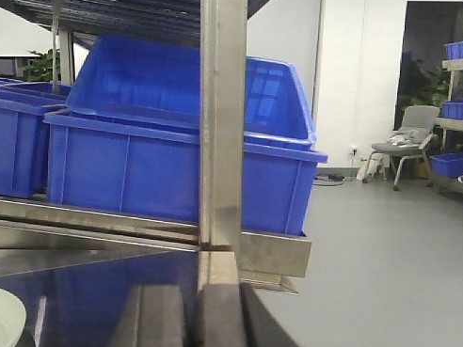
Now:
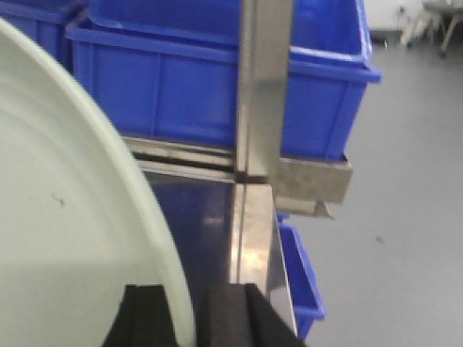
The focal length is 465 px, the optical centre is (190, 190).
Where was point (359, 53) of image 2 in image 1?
[306, 138]
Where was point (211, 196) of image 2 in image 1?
[177, 259]
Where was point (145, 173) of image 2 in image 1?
[113, 243]
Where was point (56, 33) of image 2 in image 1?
[36, 125]
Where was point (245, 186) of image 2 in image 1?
[209, 253]
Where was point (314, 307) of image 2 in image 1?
out of view
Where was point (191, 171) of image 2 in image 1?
[158, 244]
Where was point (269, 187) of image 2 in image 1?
[232, 253]
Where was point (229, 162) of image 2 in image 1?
[194, 237]
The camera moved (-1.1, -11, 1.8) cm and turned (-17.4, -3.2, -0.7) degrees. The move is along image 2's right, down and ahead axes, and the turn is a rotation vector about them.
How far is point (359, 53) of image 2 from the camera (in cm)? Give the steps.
Match in image 1: (306, 138)
Lens distortion: small
With the camera's turn undone = (306, 138) rotated by (17.4, 3.2, 0.7) degrees = (347, -15)
Shift in y = -15 - 53 = -68 px
Pixels from centre = -15 - 190 = -205 px
Depth = (focal length × move down - pixels from centre × move ahead) / shift = (465 × (-11) - (-205) × 1.8) / (-68) = (-5115 - (-369)) / (-68) = -4746 / (-68) = 69.8 cm
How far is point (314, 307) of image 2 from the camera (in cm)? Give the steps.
Match in image 1: out of view, so can't triangulate
Estimated depth ≈ 98.5 cm
